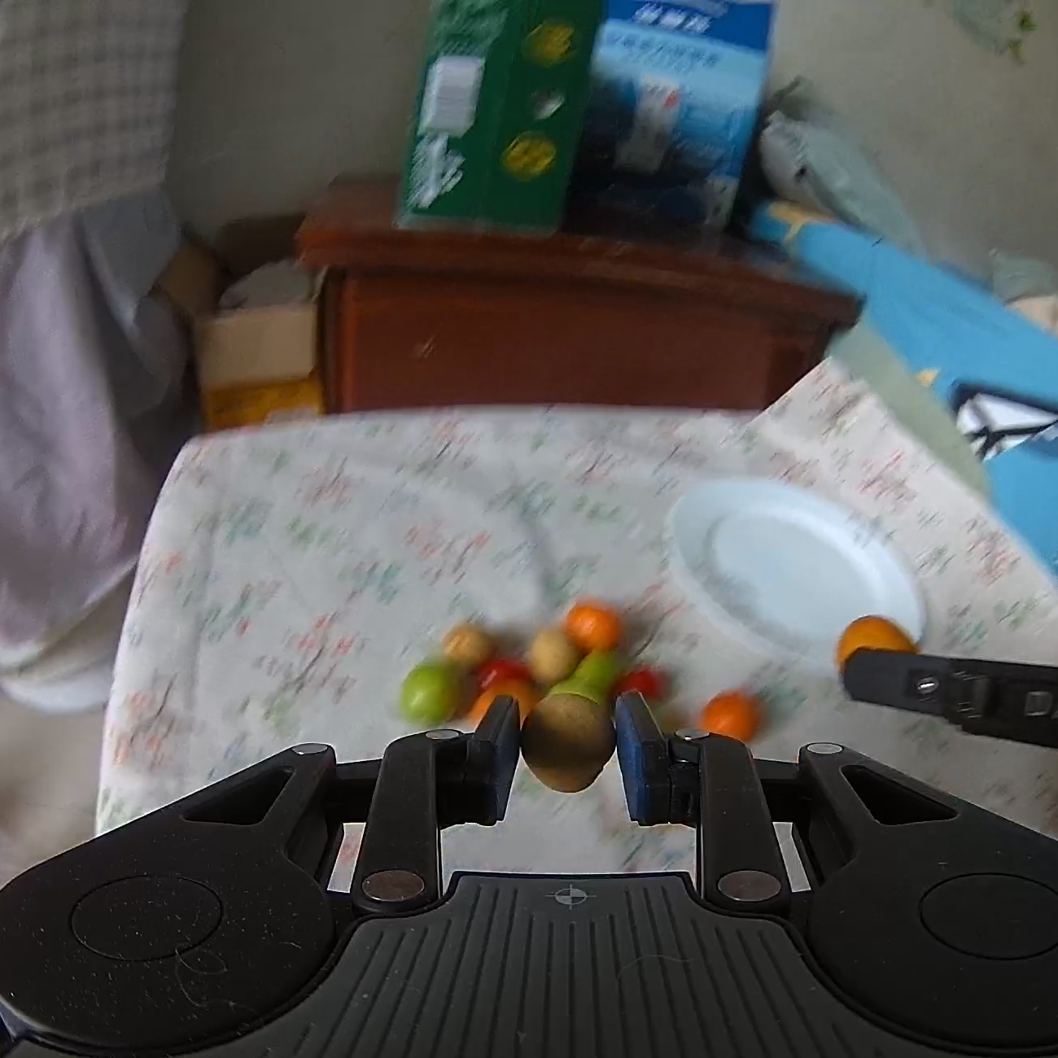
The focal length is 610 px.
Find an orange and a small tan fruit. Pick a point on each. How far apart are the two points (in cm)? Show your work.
Orange: at (592, 622), depth ≈ 33.1 cm
Small tan fruit: at (551, 655), depth ≈ 31.3 cm
Difference across the image ≈ 2.6 cm
Depth difference = 33.1 − 31.3 = 1.8 cm
Straight-line distance = √(difference across the image² + depth difference²) = √(2.6² + 1.8²) = 3.2 cm
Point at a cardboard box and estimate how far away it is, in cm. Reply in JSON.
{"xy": [505, 72], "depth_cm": 30.6}
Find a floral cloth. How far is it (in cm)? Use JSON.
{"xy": [311, 560], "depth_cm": 35.8}
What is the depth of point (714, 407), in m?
0.571
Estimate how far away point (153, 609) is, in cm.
29.8
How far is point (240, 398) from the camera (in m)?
0.545
